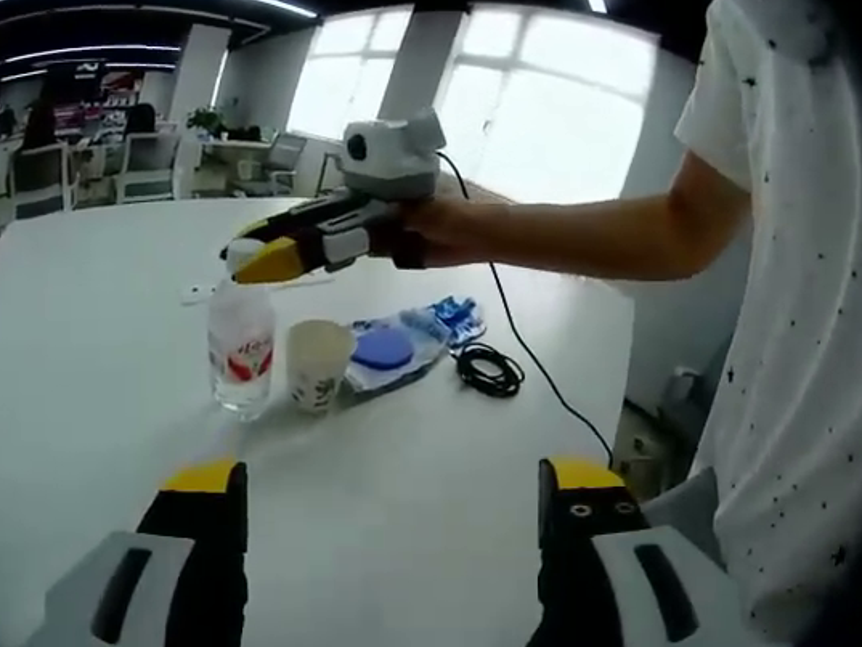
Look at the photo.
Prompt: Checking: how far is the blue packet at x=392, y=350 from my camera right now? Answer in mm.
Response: roughly 463 millimetres

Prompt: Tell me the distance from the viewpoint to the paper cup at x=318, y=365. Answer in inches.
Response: roughly 12.1 inches

